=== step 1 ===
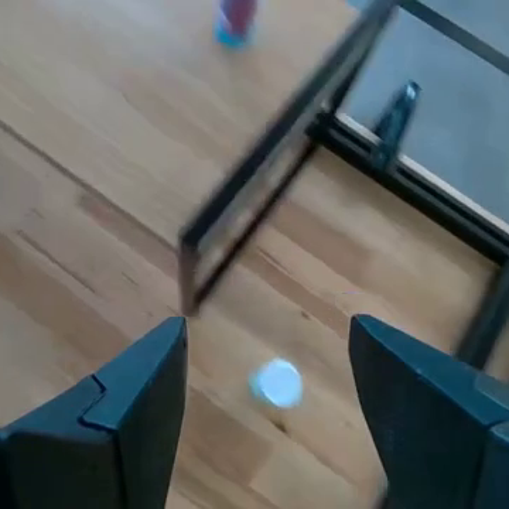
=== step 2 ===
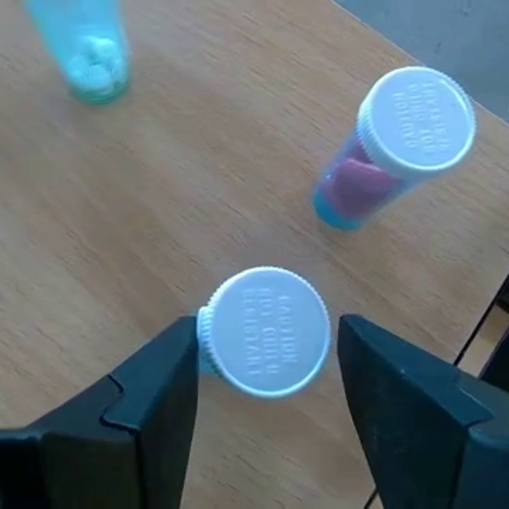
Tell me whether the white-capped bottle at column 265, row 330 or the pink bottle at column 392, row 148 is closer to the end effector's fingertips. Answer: the white-capped bottle
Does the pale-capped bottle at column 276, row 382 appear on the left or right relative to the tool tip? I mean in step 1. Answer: right
